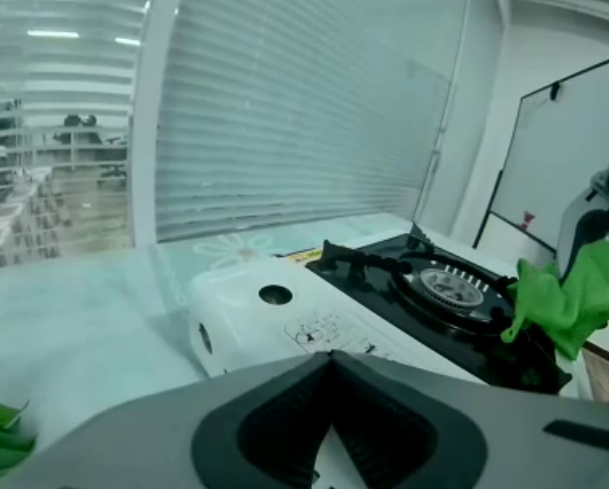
**Question:** Report the depth value at the spot at pixel x=232, y=49. I need it in centimetres.
**Answer:** Roughly 31.8 centimeters.

**Question:** In terms of distance to the camera, which is greater: the spot at pixel x=490, y=356 or the spot at pixel x=331, y=47?
**Answer:** The spot at pixel x=331, y=47.

**Question:** How far back from the lens is the spot at pixel x=500, y=161? I need it in centimetres.
**Answer:** Roughly 156.6 centimeters.

**Question:** Find the distance between the spot at pixel x=473, y=97 and the camera. I need it in centimetres.
**Answer:** Roughly 112.4 centimeters.

